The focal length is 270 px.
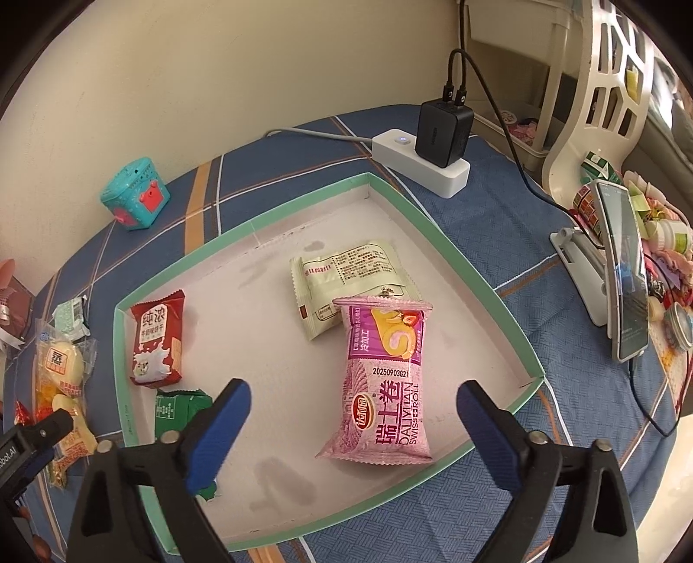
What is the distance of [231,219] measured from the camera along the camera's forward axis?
25.5 cm

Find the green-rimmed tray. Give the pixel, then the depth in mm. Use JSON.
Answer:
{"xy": [389, 192], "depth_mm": 223}

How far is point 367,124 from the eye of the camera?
0.35 metres

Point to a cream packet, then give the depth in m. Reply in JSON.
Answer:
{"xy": [347, 282], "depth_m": 0.184}

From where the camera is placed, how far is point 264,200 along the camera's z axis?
26.4 cm

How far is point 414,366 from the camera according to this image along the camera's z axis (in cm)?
14.0

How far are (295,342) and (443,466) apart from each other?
12.8 cm

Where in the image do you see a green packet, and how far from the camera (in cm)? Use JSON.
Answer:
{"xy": [178, 405], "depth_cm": 14.3}

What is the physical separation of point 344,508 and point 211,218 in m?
0.30

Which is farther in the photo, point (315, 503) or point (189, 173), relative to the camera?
point (189, 173)

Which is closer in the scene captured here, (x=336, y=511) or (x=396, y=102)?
(x=336, y=511)

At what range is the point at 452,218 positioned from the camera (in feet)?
0.77

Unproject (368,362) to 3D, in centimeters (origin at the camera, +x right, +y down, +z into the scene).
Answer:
(0.9, 3.0, 13.7)

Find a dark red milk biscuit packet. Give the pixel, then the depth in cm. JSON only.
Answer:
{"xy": [156, 342], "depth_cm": 16.8}

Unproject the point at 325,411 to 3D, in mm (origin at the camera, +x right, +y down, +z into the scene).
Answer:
(-17, 69, 163)

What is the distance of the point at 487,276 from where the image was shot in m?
0.20

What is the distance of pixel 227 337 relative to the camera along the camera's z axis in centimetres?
19.3

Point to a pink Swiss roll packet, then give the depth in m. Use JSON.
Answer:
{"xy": [386, 386], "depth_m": 0.132}

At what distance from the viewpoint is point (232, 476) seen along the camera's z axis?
143 millimetres

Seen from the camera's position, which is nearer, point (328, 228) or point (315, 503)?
point (315, 503)

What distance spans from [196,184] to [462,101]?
0.35 m

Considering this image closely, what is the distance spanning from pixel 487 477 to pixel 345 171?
319mm
